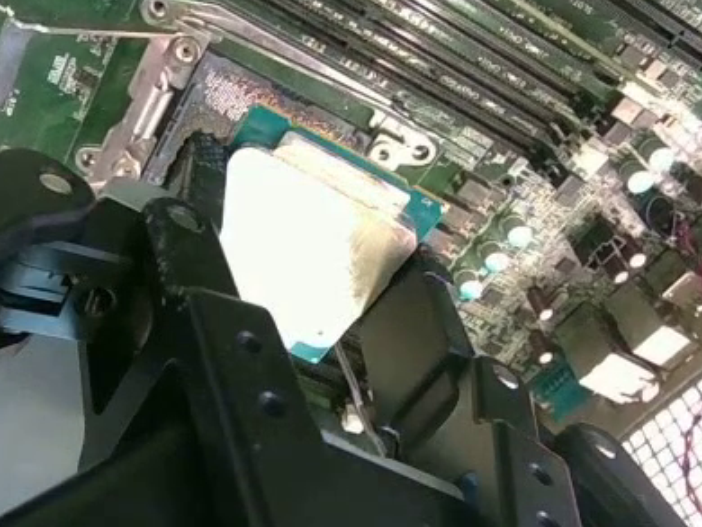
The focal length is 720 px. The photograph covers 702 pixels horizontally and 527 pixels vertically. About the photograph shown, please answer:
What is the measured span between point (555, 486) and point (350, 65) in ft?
0.502

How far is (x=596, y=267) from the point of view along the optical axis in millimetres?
258

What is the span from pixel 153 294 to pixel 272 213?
48mm

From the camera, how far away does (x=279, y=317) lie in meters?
0.157

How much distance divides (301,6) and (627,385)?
0.173m

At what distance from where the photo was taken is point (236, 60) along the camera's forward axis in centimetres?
21.2

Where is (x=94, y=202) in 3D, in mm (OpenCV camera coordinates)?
(-38, -9, 102)

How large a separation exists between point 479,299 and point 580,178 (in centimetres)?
6.5

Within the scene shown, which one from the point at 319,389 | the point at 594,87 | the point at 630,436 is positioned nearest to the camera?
the point at 594,87

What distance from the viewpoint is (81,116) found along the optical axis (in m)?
0.220

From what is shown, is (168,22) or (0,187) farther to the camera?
(168,22)

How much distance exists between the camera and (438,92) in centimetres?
22.5

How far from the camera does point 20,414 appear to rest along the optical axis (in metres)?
0.219

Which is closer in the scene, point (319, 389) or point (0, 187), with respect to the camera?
point (0, 187)

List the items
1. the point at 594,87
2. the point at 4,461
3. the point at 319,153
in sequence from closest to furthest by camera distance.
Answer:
the point at 319,153, the point at 4,461, the point at 594,87

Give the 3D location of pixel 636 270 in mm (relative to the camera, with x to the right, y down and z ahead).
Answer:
(101, 3, 269)

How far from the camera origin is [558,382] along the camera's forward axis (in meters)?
0.296

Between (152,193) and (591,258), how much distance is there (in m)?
0.177

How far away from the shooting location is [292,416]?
0.255 ft

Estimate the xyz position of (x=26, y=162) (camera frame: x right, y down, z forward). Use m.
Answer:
(-0.047, -0.015, 0.099)

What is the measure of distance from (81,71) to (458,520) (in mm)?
179

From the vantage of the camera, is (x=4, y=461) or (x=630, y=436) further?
(x=630, y=436)

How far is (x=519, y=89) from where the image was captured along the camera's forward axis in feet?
0.742
